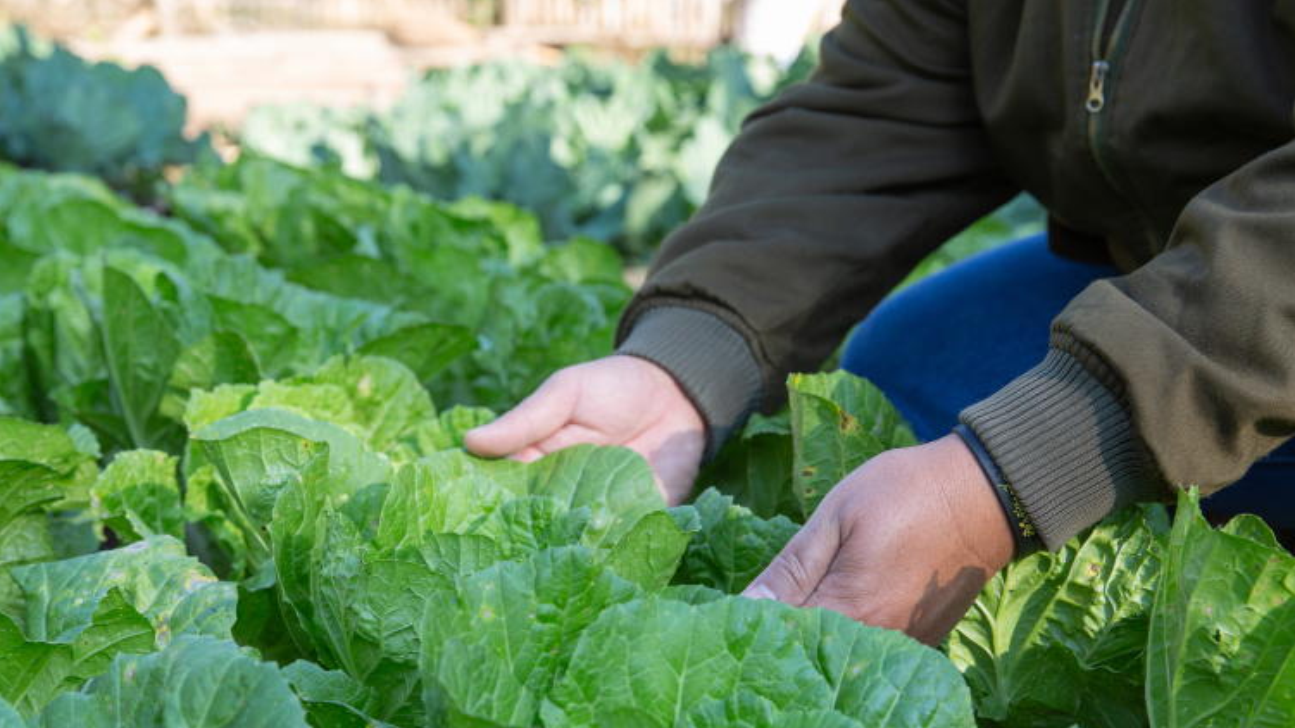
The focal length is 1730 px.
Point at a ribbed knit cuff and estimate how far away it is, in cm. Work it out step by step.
Pixel: (1064, 449)
Edges: (1007, 385), (1118, 508)
Size in the image = sqrt((1118 - 1007)**2 + (508 - 385)**2) = 166 px
Actual size ~ 8.0 cm
Depth = focal length * actual size / size in the image = 1730 * 8.0 / 166 = 83.4 cm
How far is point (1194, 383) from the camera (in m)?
0.802
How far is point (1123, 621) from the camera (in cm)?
92.9
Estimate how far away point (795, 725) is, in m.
0.711
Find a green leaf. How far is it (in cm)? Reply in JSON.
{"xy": [1244, 673], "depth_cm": 78.8}
